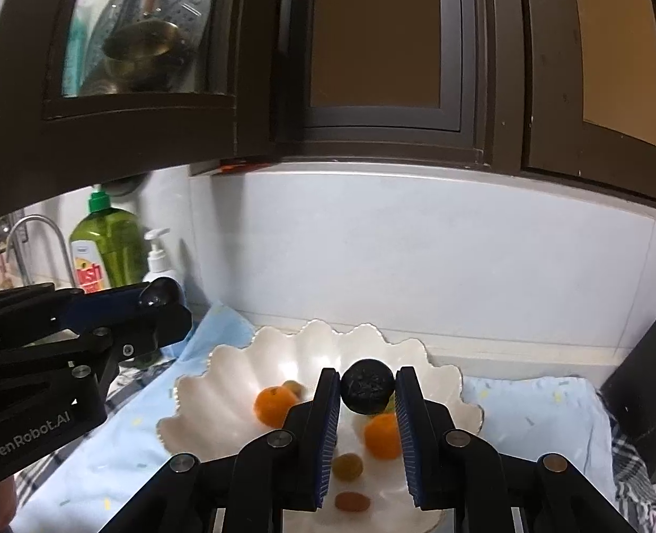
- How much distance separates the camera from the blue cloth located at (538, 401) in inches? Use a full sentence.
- In camera coordinates, the blue cloth located at (538, 401) has a depth of 11.8 inches.
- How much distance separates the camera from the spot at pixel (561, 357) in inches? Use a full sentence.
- In camera coordinates, the spot at pixel (561, 357) has a depth of 12.9 inches.
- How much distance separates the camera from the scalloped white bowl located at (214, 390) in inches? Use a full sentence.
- In camera coordinates, the scalloped white bowl located at (214, 390) has a depth of 12.6 inches.
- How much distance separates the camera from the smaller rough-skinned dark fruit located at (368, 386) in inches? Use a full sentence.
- In camera coordinates, the smaller rough-skinned dark fruit located at (368, 386) has a depth of 4.6 inches.
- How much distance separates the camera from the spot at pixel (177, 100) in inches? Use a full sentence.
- In camera coordinates, the spot at pixel (177, 100) has a depth of 10.4 inches.
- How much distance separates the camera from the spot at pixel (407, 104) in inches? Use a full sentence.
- In camera coordinates, the spot at pixel (407, 104) has a depth of 17.1 inches.
